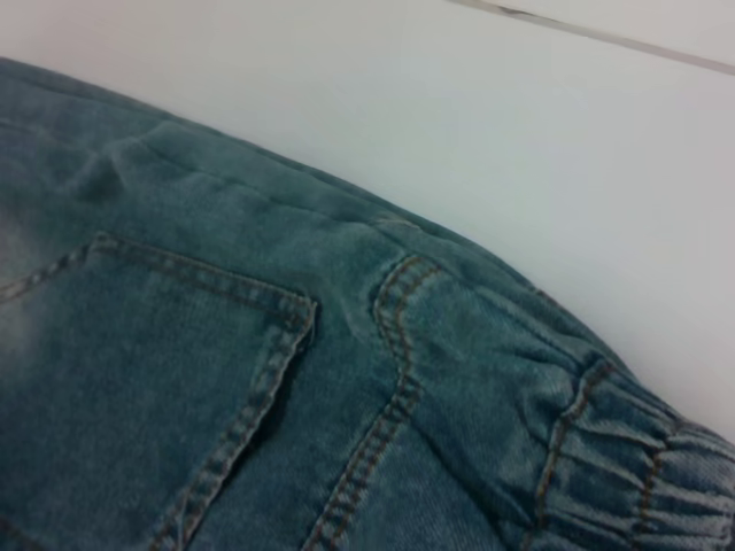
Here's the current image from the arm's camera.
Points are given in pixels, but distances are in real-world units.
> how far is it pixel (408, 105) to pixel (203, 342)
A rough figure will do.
It's about 131 mm.
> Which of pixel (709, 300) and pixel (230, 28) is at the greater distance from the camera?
That's pixel (230, 28).
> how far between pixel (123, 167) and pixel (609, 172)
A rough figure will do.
roughly 193 mm
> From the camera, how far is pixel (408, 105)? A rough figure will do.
Roughly 294 mm from the viewpoint.
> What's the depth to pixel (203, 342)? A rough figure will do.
About 245 mm.
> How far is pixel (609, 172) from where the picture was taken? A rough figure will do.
I'd say 266 mm.
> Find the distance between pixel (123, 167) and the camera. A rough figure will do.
Looks like 285 mm.
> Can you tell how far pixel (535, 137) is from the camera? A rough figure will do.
Depth: 278 mm.
